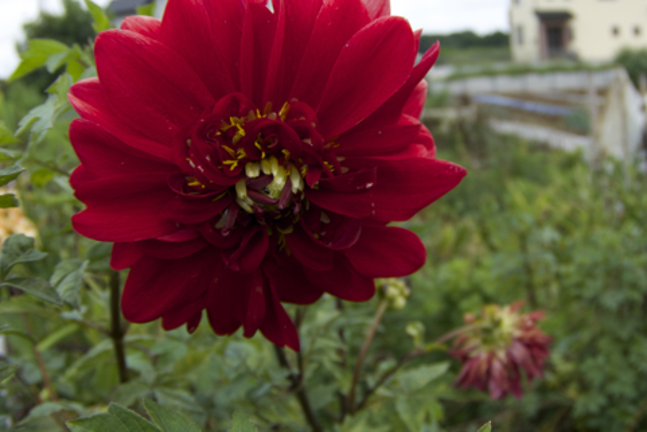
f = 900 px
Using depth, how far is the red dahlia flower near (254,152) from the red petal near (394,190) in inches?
1.9 inches

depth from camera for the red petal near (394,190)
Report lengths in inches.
12.0 inches

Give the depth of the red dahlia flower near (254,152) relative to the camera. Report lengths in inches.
11.6 inches

